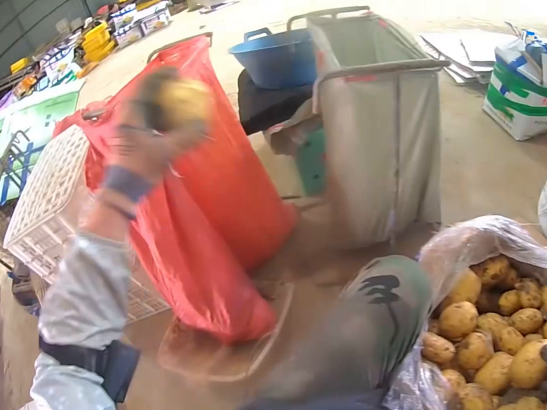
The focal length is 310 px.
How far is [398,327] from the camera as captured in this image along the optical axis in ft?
1.373

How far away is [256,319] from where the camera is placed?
895 millimetres

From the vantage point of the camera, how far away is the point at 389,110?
1.654 feet

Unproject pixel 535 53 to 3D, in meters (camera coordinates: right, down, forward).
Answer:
(1.091, -0.710, 0.885)

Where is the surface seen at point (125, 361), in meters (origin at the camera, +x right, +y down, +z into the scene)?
(-0.172, 0.165, 0.287)

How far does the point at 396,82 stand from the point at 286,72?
0.474 m

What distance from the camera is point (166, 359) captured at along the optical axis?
35.26 inches

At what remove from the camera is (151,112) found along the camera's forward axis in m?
0.311

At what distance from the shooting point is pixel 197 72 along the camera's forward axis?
0.685 meters

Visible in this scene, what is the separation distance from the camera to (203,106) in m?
0.322

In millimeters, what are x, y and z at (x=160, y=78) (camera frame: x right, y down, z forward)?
(-128, -137, 307)

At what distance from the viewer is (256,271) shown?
1.062 metres

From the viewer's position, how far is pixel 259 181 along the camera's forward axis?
873 millimetres
